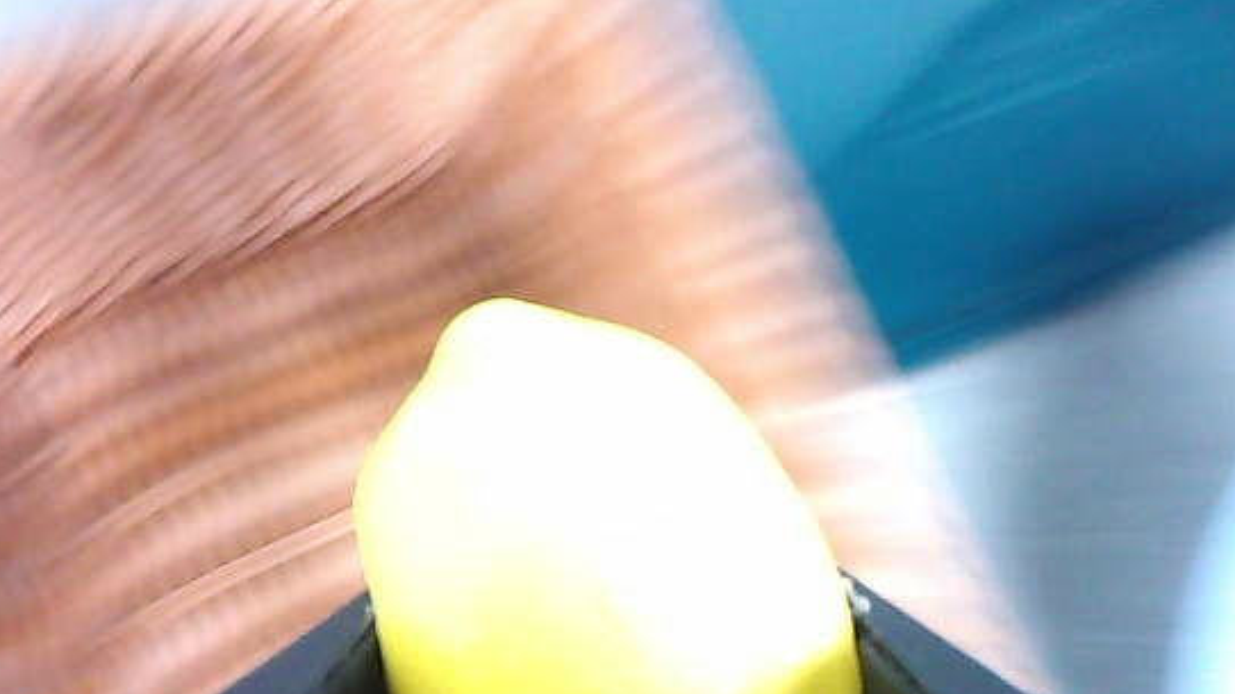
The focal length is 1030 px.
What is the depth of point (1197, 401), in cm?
32.0
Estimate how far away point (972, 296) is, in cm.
30.5
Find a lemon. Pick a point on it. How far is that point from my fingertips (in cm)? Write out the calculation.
Where the fingertips would meet: at (617, 606), depth: about 13.3 cm
Lemon: at (608, 588), depth: about 9.3 cm
Forward = object depth - fingertip depth = 9.3 - 13.3 = -4.0 cm
Right of the fingertips: about -0.1 cm
Down from the fingertips: about -1.0 cm
Straight-line distance = sqrt(forward^2 + right^2 + down^2) = sqrt((-4.0)^2 + (-0.1)^2 + (-1.0)^2) = 4.1 cm
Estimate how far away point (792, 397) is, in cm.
23.0
